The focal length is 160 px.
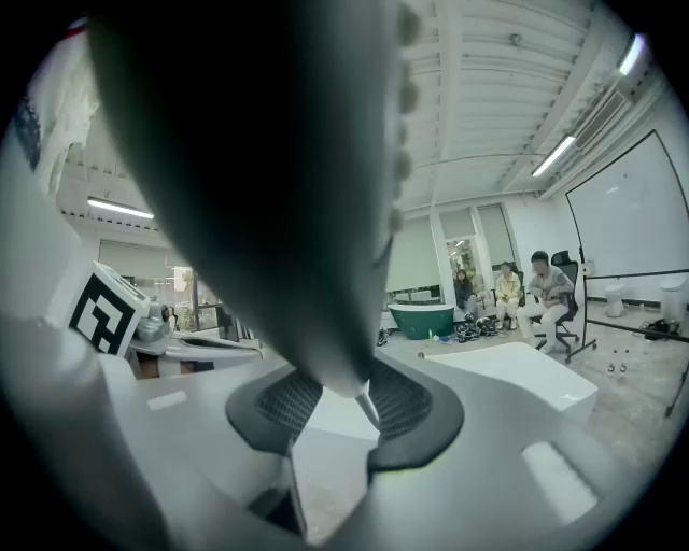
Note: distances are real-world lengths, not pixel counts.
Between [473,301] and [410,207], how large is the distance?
2255 millimetres

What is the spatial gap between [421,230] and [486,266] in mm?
1590

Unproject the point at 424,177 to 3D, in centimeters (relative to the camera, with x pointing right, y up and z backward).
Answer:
(130.3, 163.7, -239.2)

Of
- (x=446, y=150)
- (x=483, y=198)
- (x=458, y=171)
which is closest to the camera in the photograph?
(x=446, y=150)

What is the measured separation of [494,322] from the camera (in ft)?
6.920

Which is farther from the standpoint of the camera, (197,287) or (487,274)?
(197,287)

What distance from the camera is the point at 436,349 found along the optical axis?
82.93 inches

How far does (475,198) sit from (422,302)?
2.622 meters

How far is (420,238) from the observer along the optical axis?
337.7 cm

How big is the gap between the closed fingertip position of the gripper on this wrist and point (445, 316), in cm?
296.5

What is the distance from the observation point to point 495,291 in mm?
2302

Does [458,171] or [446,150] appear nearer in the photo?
[446,150]

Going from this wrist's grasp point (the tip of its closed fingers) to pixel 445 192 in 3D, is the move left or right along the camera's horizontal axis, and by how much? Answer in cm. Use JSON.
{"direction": "right", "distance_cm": 201.3}

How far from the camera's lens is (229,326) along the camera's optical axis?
345.4 cm

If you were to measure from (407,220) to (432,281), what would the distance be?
58.16 inches

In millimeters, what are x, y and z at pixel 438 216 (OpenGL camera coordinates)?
(1954, 1211, -3153)

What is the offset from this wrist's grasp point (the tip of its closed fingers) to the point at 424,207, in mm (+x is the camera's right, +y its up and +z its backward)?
(1690, 1502, -3146)

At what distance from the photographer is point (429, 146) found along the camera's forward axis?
1.702 m

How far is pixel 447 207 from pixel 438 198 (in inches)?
12.66

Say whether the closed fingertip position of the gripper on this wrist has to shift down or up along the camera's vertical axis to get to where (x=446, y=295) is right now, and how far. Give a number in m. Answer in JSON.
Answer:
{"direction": "down", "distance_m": 0.420}

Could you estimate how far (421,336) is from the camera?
2.587 m

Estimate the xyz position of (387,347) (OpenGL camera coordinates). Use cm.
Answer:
(64.9, -125.1, -255.0)

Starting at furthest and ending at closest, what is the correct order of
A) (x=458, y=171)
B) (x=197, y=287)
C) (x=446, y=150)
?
(x=197, y=287)
(x=458, y=171)
(x=446, y=150)

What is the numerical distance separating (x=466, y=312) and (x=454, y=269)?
3.113ft

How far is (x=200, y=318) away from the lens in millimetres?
3320

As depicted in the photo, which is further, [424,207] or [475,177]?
[424,207]

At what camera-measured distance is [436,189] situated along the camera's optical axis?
2.522m
